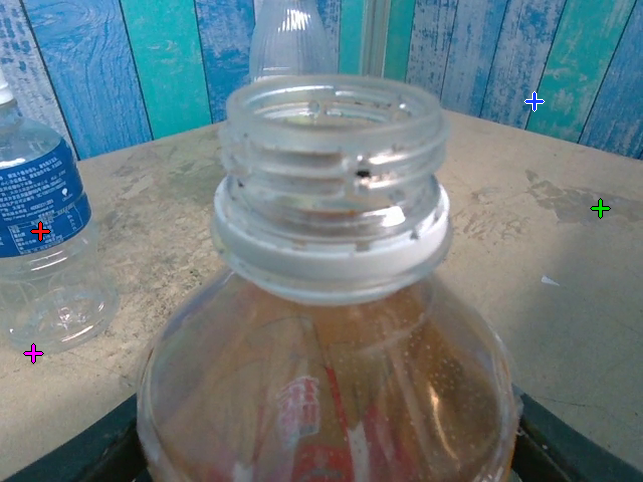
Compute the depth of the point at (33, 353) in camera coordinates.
23.1 cm
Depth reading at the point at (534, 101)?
61.8 cm
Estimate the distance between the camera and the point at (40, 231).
19.3 cm
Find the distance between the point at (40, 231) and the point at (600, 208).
47.3 cm
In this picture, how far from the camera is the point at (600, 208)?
39.8 cm
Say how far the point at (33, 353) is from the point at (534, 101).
70.2 cm
